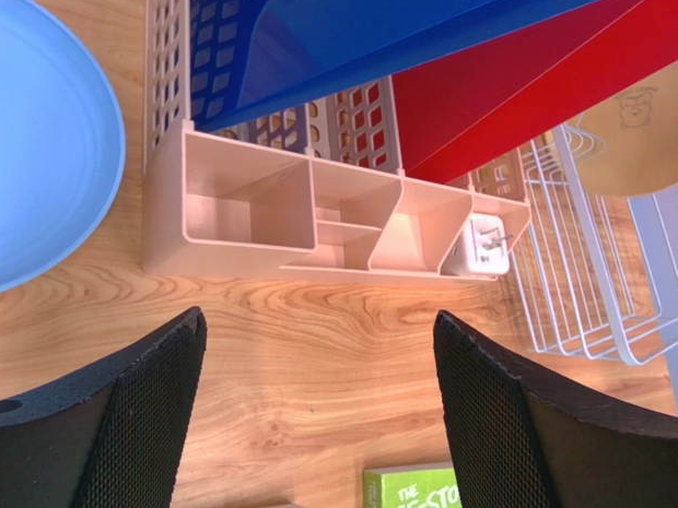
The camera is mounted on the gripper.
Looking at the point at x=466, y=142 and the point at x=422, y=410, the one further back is the point at x=422, y=410.
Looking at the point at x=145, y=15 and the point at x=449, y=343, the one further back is the point at x=145, y=15.
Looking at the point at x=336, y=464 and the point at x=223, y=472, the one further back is the point at x=336, y=464.
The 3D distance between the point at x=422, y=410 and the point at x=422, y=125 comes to 25 centimetres.
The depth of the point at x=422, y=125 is 36 centimetres.
